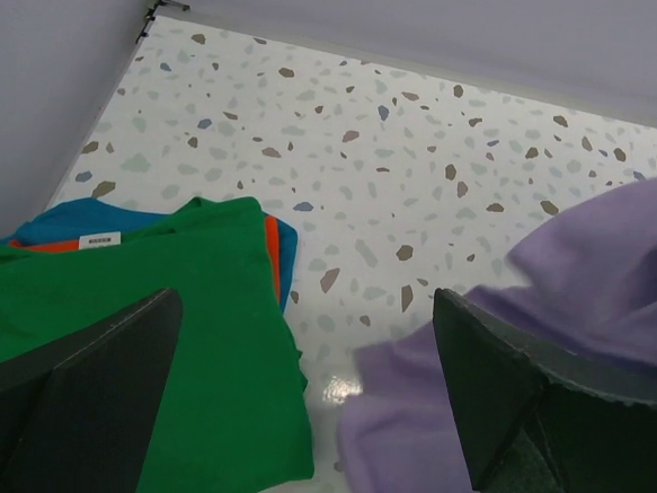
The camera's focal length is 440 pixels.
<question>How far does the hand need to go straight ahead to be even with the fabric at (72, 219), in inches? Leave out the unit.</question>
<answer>7.5</answer>
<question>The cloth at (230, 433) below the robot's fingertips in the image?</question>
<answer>yes</answer>
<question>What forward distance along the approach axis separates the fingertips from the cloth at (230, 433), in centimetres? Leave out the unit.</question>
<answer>1.1</answer>
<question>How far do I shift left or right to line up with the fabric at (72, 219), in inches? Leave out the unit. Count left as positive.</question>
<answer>+8.8</answer>
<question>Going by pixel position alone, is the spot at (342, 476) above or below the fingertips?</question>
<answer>below</answer>
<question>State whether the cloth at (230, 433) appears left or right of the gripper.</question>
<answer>left</answer>
